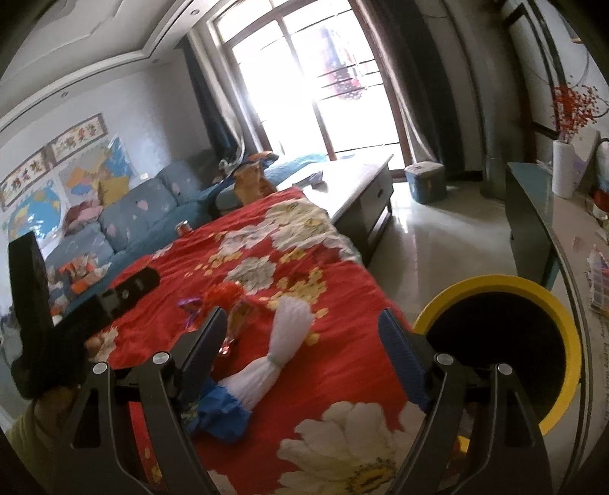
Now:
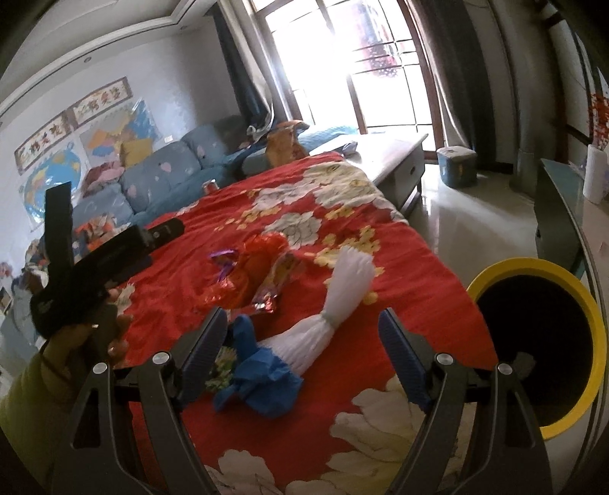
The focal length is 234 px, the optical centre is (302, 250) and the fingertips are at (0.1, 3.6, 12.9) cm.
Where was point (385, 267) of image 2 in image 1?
[329, 308]
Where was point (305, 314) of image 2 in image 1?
[257, 355]
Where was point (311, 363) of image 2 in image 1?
[260, 398]
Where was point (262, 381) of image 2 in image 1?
[217, 414]
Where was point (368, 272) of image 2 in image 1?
[303, 318]
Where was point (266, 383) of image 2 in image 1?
[220, 416]
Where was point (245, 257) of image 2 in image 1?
[207, 305]
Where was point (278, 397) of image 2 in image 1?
[231, 427]
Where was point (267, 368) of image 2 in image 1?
[220, 403]
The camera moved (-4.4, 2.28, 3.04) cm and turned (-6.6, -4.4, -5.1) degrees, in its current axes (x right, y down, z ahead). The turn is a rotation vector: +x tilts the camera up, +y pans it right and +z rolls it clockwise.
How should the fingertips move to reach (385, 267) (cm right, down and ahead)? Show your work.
Match in image 1: (329, 308)
Lens distortion: too large to triangulate
Depth by eye ≈ 25.3 cm
Right of the camera ≈ 9.3 cm
Down from the camera ≈ 1.9 cm
Offset = (right, down, depth) - fingertips = (9.3, 1.9, 25.3) - (0.1, 3.6, 12.9) = (9.2, -1.7, 12.4) cm
Between the fingers? no
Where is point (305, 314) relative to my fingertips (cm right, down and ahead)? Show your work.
Match in image 1: (257, 355)
Lens distortion: too large to triangulate
Depth by eye ≈ 23.7 cm
Right of the camera = (x - centre x) * depth / focal length = (305 - 302) * 23.7 / 234 = 0.3 cm
Down from the camera = (y - centre y) * depth / focal length = (314 - 250) * 23.7 / 234 = 6.5 cm
Offset = (right, down, depth) - fingertips = (0.3, 6.5, 23.7) - (0.1, 3.6, 12.9) = (0.2, 2.9, 10.8) cm
Between the fingers? no
